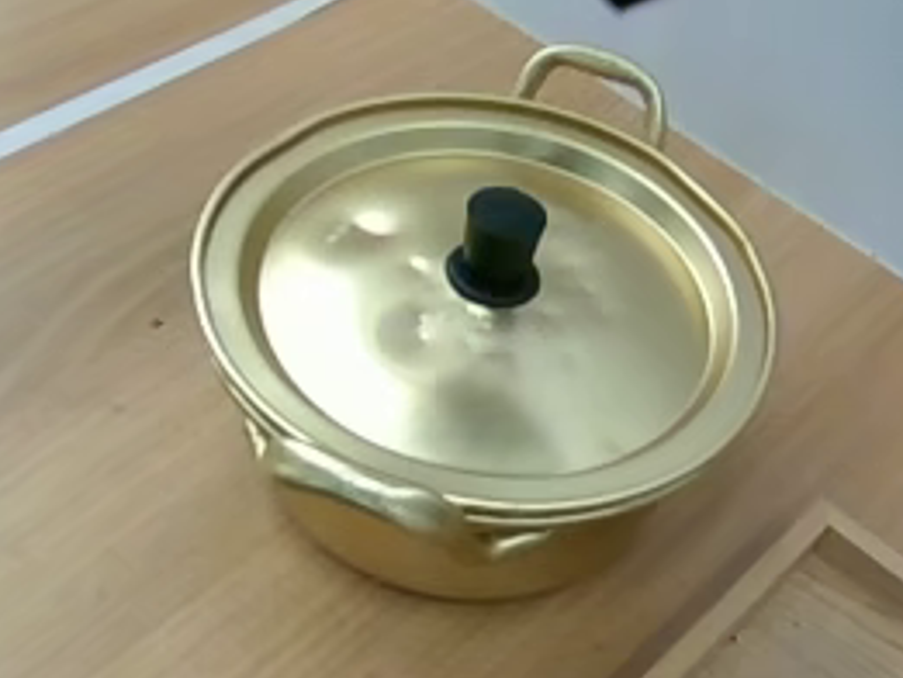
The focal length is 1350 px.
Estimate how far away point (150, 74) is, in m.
0.529
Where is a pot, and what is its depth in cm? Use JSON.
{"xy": [489, 326], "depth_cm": 37.4}
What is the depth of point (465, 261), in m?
0.383
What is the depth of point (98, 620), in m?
0.380
